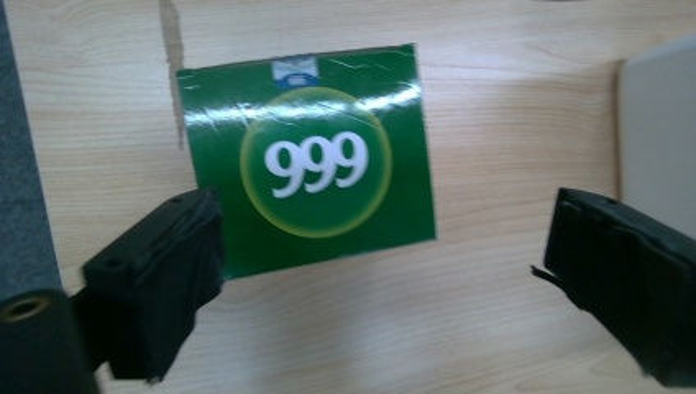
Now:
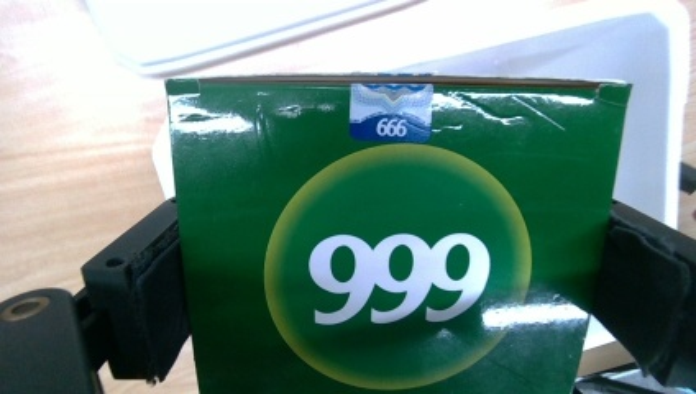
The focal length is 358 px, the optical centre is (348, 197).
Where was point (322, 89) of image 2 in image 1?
moved
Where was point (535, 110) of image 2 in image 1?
moved
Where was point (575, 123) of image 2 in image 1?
moved
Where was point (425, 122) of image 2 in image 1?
moved
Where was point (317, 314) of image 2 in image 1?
moved
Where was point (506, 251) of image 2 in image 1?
moved
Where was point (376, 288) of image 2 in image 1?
moved
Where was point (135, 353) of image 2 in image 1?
on the gripper
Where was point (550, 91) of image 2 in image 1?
moved
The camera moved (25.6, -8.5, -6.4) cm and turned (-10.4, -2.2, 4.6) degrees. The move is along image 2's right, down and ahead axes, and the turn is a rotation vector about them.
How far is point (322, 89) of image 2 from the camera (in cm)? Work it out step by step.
In image 1: it moved, so can't triangulate
Estimated depth ≈ 6.3 cm
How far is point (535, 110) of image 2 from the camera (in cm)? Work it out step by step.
In image 1: it moved, so can't triangulate
Estimated depth ≈ 6.7 cm
